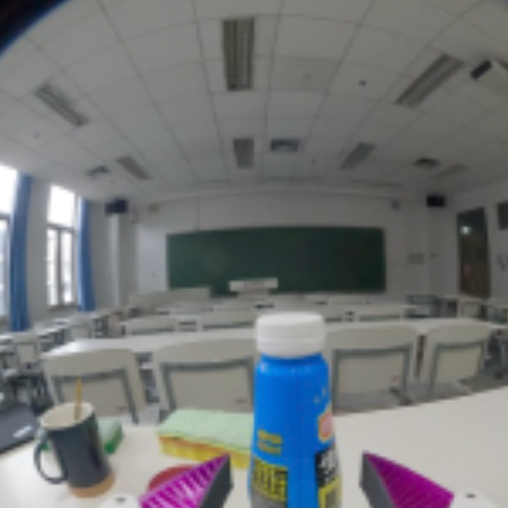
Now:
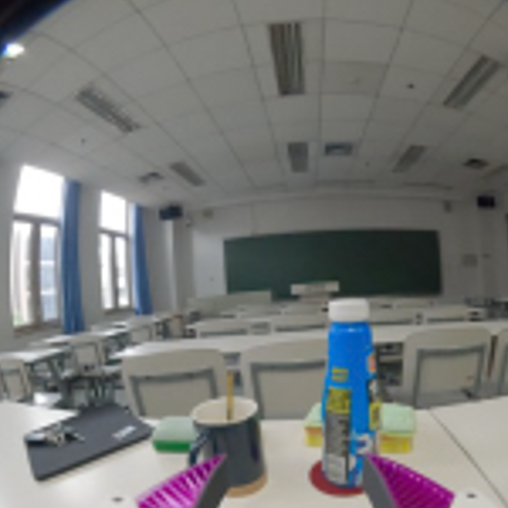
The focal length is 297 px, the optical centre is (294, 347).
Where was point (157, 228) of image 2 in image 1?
[103, 223]
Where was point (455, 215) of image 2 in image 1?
[402, 213]
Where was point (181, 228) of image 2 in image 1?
[126, 223]
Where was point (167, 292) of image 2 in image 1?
[110, 288]
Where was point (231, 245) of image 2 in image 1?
[174, 241]
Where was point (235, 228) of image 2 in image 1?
[179, 224]
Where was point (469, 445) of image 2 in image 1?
hidden
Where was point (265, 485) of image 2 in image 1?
[108, 490]
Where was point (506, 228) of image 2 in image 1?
[455, 227]
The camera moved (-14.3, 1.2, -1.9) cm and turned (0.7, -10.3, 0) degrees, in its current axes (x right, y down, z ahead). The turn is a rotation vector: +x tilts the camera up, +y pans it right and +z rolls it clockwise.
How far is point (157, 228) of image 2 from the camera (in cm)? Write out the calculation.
Same point in image 1: (103, 223)
Lens distortion: too large to triangulate
Depth by eye ≈ 581.4 cm
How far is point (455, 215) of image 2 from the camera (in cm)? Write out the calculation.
Same point in image 1: (402, 213)
Lens distortion: too large to triangulate
Depth by eye ≈ 581.1 cm
